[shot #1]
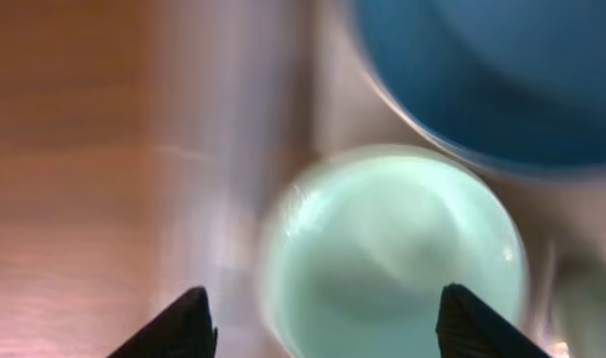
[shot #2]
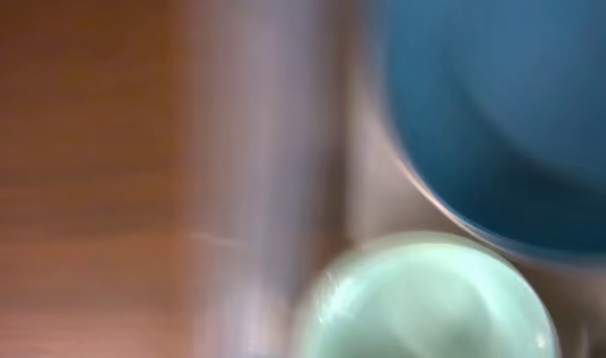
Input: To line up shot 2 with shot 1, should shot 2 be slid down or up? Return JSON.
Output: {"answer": "up"}
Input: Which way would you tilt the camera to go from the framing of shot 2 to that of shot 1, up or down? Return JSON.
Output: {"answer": "down"}
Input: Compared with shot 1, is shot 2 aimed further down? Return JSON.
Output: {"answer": "no"}
